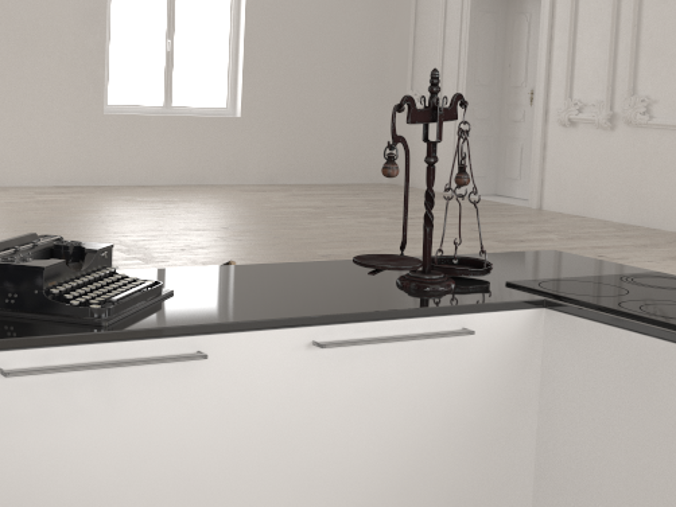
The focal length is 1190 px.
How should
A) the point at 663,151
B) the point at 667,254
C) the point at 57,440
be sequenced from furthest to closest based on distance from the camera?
the point at 663,151 > the point at 667,254 > the point at 57,440

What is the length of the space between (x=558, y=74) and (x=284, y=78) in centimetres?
345

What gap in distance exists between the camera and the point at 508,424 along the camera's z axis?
102 inches

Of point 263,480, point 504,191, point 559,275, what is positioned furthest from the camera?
point 504,191

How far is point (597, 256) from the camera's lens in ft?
32.1

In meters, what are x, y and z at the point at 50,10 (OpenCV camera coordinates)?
(-3.16, -2.68, 12.81)

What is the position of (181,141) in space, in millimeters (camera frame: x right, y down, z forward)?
(-1854, -1321, 13940)

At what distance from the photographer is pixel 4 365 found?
1.95 meters

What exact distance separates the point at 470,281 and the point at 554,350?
0.91ft

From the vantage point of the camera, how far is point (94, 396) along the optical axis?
2048 millimetres

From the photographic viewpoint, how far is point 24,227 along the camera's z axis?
966 cm

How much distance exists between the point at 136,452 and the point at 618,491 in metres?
0.99

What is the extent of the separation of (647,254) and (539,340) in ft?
25.4

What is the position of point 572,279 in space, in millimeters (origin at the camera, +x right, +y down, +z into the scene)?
(550, 58, 2847)

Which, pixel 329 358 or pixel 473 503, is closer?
pixel 329 358

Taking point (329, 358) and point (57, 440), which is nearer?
point (57, 440)

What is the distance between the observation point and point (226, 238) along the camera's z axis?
9.66 m

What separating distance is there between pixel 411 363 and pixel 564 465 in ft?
1.41

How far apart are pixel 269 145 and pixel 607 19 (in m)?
4.41

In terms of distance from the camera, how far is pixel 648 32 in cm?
1193

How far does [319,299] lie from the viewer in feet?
8.03

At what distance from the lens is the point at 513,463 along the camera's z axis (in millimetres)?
2622

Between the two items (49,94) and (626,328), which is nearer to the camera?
(626,328)
